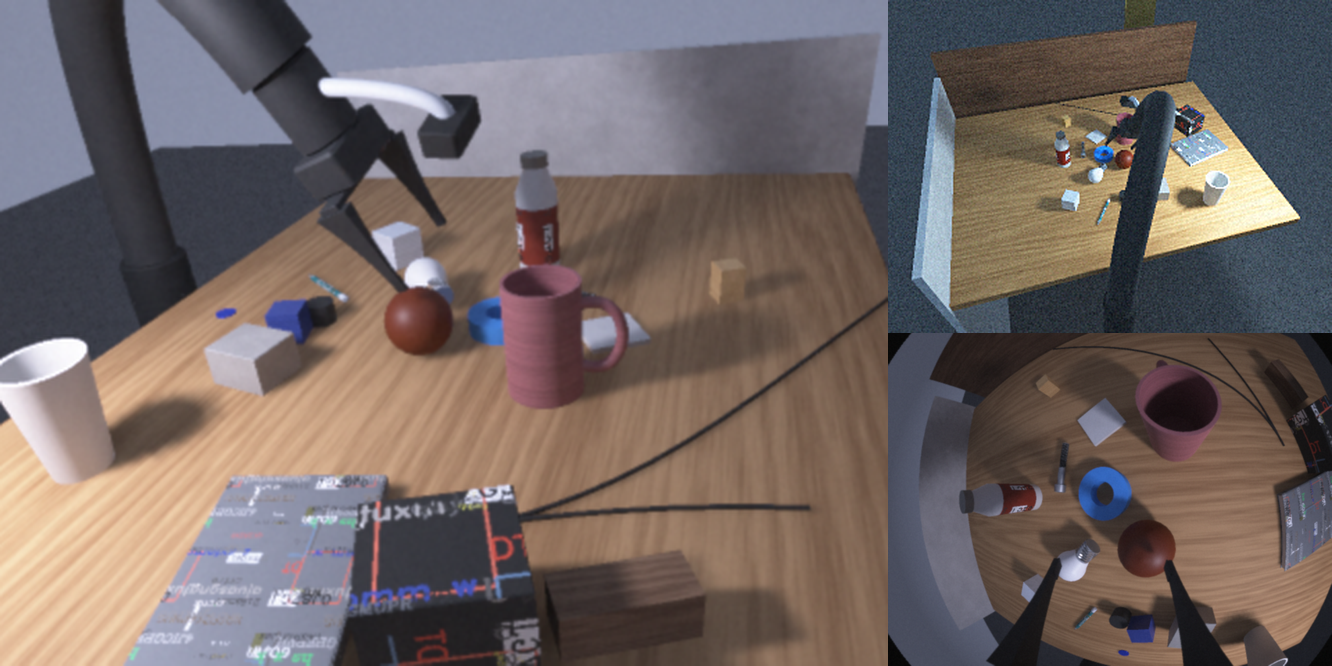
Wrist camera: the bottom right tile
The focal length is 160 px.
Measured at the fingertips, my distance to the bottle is 17 cm.
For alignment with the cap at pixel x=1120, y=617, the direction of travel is right.
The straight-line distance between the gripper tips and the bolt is 16 cm.
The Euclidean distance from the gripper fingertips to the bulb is 9 cm.
